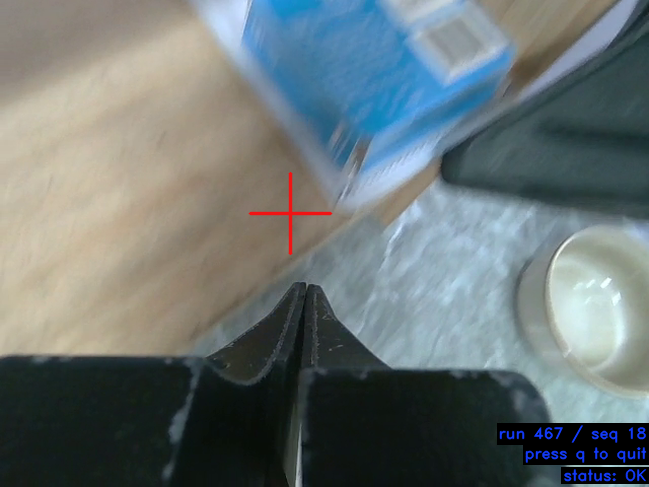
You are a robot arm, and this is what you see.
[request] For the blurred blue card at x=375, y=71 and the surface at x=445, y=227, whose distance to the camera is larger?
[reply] The surface at x=445, y=227.
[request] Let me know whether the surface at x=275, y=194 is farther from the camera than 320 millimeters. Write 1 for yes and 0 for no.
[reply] 0
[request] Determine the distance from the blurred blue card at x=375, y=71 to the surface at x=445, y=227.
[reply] 282 millimeters.
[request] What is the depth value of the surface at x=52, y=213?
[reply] 125 millimeters.
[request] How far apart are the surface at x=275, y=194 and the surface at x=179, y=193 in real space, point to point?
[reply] 33 millimeters.
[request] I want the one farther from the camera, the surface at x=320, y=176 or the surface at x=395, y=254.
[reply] The surface at x=395, y=254.
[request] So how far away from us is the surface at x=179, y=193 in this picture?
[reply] 134 millimeters.
